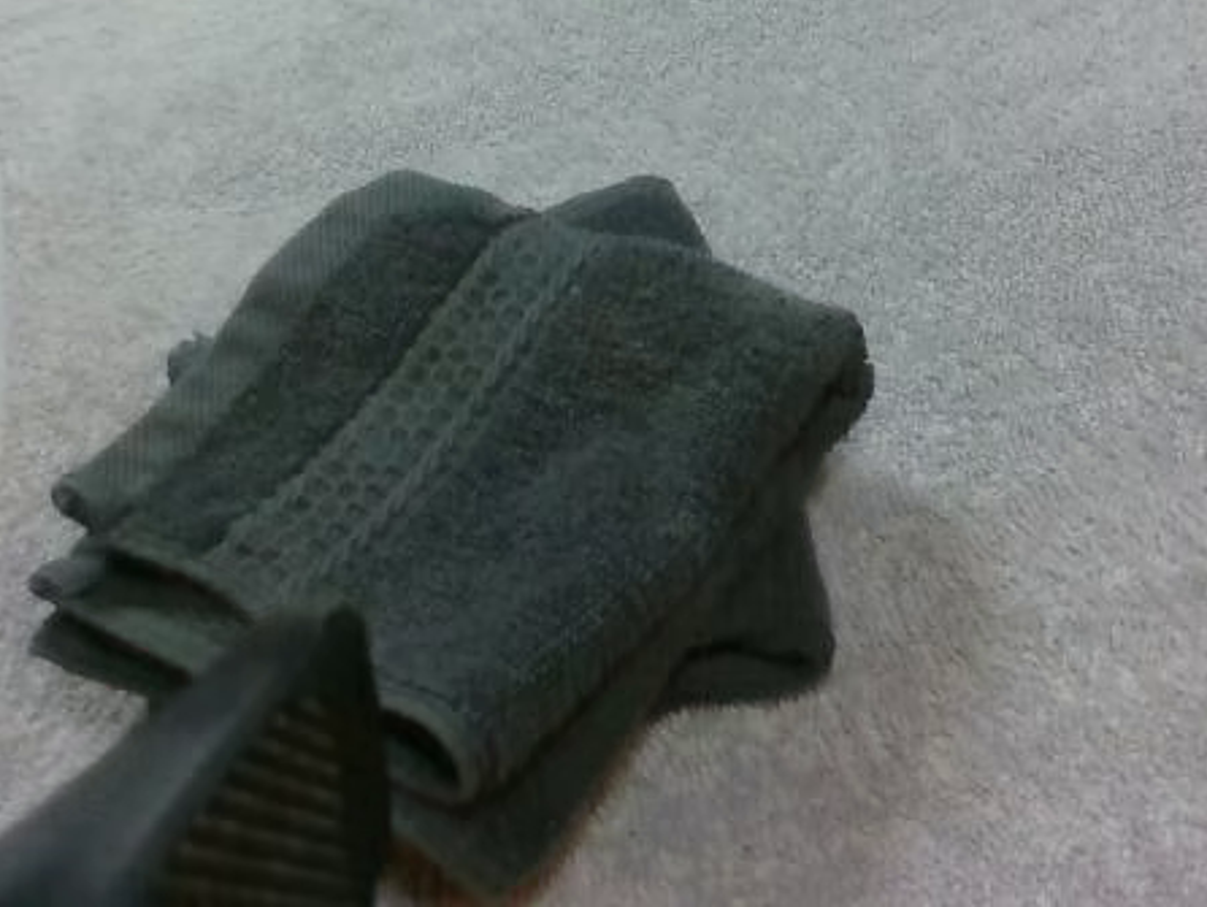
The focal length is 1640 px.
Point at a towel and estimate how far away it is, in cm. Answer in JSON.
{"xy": [529, 434], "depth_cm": 36.4}
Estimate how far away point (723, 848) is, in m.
0.33
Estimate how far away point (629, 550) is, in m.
0.33
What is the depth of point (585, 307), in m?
0.38
